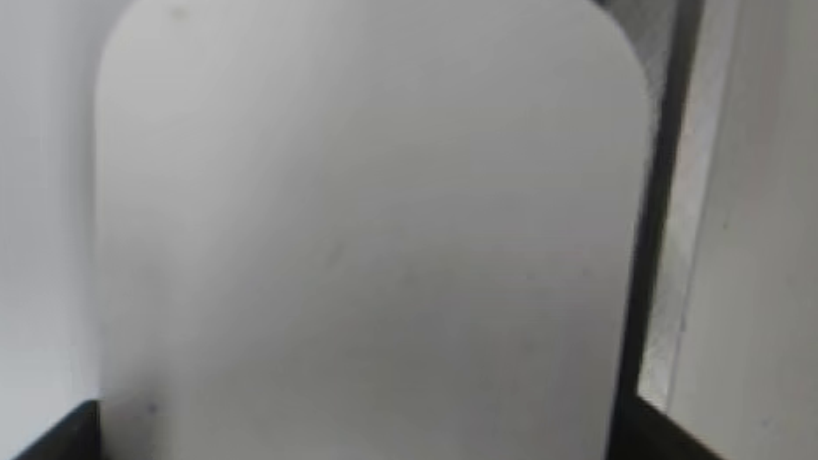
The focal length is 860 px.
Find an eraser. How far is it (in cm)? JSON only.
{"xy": [358, 339], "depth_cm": 10.0}
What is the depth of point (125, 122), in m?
0.097
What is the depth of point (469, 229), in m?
0.097
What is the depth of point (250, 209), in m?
0.098
